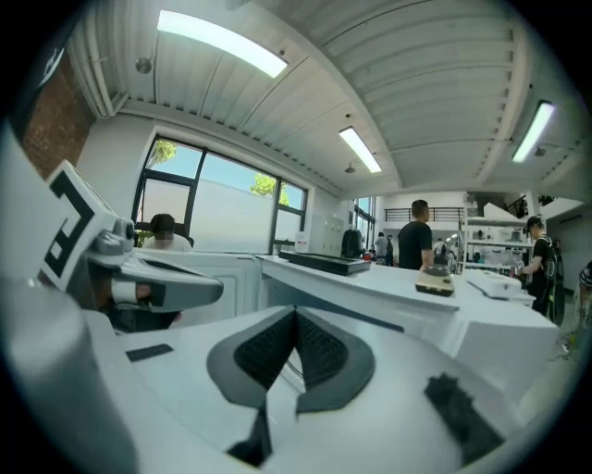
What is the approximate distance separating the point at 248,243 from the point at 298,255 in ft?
8.641

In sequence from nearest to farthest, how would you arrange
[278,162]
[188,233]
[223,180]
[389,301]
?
[389,301] < [188,233] < [223,180] < [278,162]

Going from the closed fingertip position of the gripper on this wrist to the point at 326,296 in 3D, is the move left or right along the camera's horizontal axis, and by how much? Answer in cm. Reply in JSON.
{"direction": "right", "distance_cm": 4.6}

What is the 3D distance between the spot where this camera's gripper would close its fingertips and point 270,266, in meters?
0.181

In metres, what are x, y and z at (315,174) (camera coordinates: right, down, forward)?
(0.455, -1.560, 3.436)

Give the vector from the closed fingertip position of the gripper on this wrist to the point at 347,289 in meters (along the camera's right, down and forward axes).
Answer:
(0.067, 0.014, 0.053)

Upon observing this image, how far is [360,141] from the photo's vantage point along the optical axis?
1579 mm

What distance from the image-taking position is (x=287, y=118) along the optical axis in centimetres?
175.1

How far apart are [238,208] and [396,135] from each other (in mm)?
3022

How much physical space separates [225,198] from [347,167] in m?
2.663

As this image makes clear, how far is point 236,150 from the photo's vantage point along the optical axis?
2.140 meters

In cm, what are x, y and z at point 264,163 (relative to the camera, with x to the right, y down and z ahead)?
(-69.5, -145.0, 261.6)

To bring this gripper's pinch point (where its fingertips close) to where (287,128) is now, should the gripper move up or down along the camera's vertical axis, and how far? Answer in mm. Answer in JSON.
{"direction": "up", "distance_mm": 1786}

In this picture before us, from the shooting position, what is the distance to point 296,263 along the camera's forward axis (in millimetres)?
260

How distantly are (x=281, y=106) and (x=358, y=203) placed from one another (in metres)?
3.600

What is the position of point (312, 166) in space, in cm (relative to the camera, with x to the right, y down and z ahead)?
(32.7, -161.8, 309.2)

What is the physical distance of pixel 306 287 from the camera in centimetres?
20.8

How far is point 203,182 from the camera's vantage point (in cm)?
209.3

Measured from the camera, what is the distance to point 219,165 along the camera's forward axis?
227.9cm

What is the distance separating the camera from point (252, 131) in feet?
6.762

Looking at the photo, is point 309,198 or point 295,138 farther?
point 309,198

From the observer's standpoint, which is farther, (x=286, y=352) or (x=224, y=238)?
(x=224, y=238)

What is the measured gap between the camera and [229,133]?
1.944 metres

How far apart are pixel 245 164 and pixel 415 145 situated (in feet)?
10.445

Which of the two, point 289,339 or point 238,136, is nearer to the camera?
point 289,339

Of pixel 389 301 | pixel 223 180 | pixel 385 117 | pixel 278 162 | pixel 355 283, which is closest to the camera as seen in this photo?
pixel 389 301

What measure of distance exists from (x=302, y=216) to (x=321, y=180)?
1.074 m
